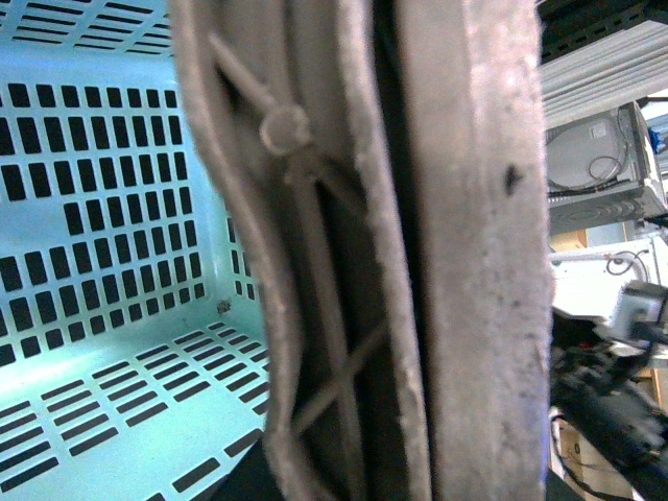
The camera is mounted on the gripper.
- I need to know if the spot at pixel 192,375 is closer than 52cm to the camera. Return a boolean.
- true
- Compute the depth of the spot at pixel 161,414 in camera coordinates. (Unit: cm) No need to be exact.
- Depth: 25cm.
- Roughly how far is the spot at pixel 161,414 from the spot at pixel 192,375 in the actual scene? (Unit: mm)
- I get 40mm.
